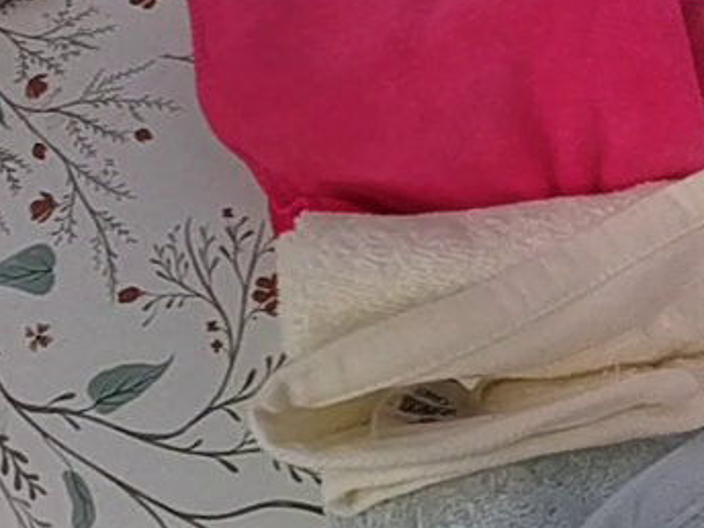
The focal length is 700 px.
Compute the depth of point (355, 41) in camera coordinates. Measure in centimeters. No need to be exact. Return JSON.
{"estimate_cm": 20}

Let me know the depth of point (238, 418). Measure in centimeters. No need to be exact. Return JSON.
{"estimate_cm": 22}

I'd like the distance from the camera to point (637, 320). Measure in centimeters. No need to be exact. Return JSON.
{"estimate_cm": 17}

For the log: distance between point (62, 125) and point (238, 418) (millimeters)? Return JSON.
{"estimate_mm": 134}

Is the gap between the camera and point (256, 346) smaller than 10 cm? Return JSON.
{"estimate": false}

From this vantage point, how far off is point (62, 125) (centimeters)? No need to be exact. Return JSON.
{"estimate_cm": 25}

